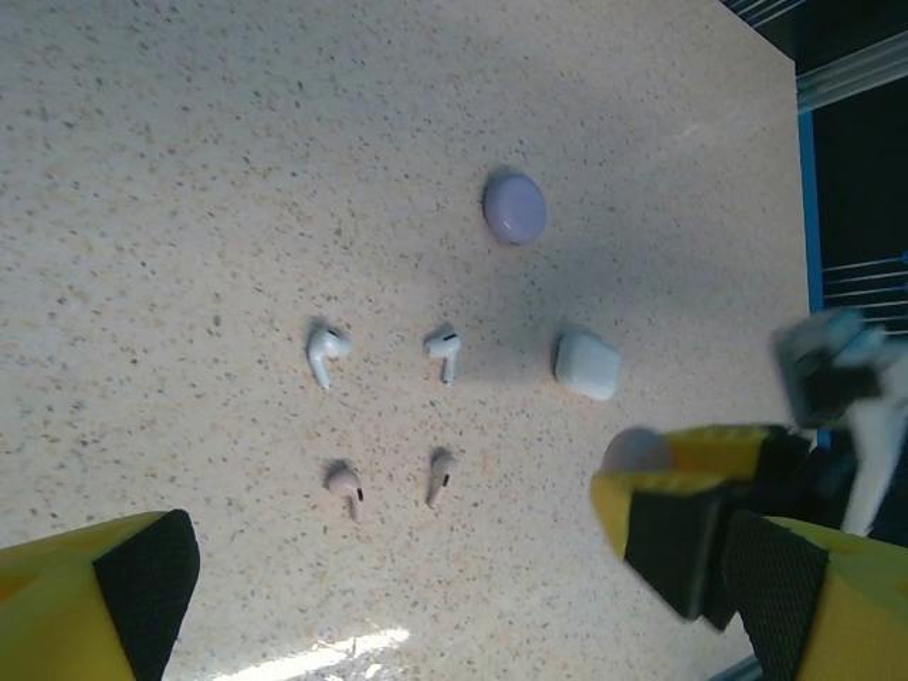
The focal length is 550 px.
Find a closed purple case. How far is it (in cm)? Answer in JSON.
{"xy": [514, 207], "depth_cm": 37.4}
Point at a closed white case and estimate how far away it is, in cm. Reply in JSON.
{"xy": [586, 363], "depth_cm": 40.4}
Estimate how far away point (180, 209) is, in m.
0.268
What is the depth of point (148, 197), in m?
0.260
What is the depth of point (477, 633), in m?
0.353
